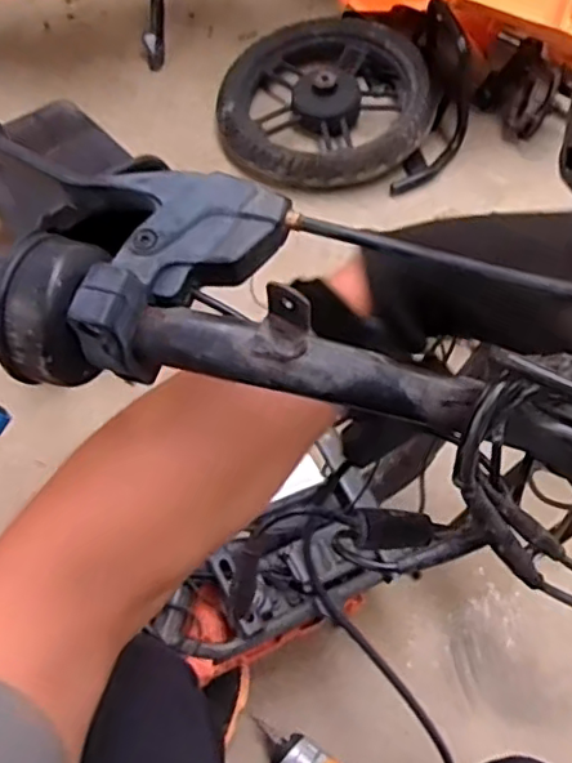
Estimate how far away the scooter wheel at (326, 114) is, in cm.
127.9
